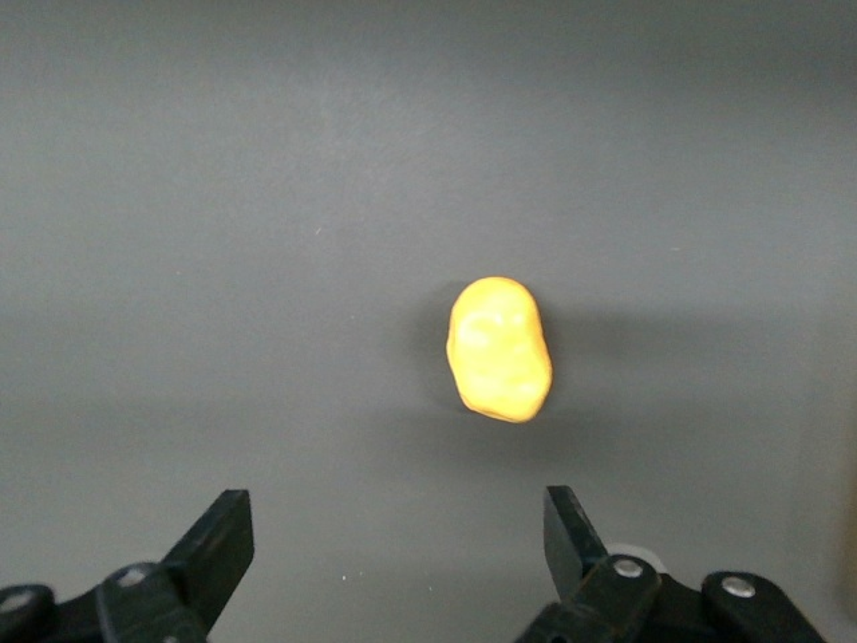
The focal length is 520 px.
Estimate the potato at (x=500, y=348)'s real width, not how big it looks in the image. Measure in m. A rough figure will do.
0.06 metres
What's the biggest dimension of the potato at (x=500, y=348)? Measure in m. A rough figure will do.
0.09 metres
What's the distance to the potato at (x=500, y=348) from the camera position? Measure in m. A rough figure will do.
0.32 metres
